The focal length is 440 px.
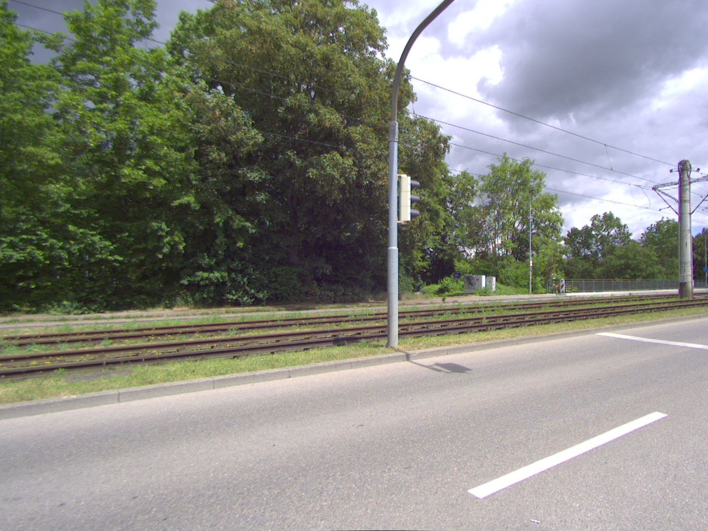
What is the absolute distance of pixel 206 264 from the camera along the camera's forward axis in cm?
2072

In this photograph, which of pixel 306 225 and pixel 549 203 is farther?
pixel 549 203

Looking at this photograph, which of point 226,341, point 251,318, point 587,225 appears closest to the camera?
point 226,341

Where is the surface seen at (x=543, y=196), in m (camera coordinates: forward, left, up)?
(39.50, -17.67, 6.21)

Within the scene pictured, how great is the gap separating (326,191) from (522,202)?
27257mm

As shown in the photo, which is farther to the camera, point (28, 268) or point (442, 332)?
point (28, 268)

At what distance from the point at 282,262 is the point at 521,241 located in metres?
27.1

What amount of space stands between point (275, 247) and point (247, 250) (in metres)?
2.31

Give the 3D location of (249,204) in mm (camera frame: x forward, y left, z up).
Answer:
(21026, 4925, 2765)

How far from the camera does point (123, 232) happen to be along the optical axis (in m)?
19.4

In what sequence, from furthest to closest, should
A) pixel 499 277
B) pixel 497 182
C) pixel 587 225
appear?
pixel 587 225
pixel 497 182
pixel 499 277

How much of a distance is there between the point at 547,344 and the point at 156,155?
1627 centimetres

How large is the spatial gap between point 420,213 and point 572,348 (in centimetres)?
1772

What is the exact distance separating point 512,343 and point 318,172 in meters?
12.1

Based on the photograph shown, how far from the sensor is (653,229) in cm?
5885

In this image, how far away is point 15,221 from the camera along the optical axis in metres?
16.7

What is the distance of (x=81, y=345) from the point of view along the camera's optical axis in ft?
27.3

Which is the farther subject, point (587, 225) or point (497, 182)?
point (587, 225)

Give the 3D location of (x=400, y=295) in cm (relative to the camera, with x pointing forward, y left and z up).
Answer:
(2666, -290, -178)

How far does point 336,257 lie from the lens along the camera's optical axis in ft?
80.1

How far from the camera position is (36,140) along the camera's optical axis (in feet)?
54.7

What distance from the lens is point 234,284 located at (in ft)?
69.5

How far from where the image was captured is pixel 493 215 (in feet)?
134
